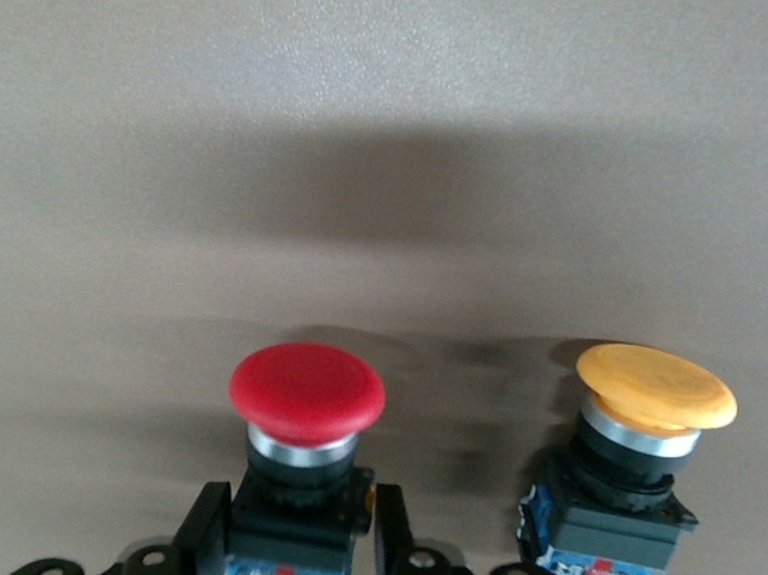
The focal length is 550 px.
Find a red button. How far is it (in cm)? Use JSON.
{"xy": [308, 394], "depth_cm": 13.1}
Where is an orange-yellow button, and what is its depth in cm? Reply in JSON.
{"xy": [661, 393], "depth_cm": 13.9}
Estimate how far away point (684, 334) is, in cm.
15.9
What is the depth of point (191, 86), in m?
0.152
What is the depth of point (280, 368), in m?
0.140
